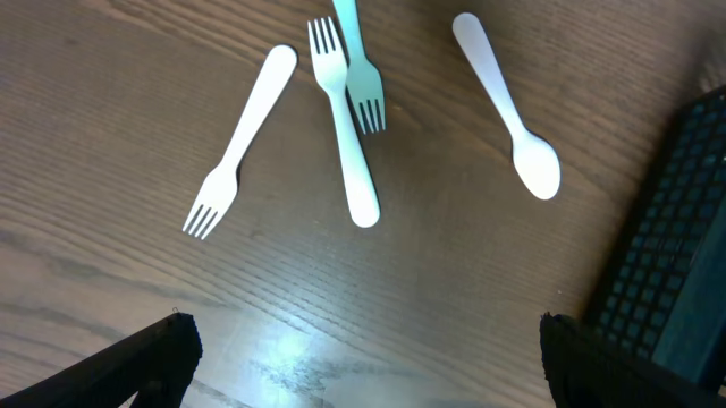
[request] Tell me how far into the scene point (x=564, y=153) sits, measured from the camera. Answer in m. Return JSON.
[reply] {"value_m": 0.291}
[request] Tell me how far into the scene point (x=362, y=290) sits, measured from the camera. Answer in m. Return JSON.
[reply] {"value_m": 0.287}
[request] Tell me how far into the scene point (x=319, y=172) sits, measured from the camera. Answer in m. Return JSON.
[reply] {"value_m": 0.288}
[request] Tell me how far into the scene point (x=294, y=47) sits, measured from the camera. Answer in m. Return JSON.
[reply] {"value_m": 0.288}
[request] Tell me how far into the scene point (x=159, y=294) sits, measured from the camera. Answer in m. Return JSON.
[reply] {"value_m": 0.284}
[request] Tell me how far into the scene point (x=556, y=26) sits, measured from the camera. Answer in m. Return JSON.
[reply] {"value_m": 0.292}
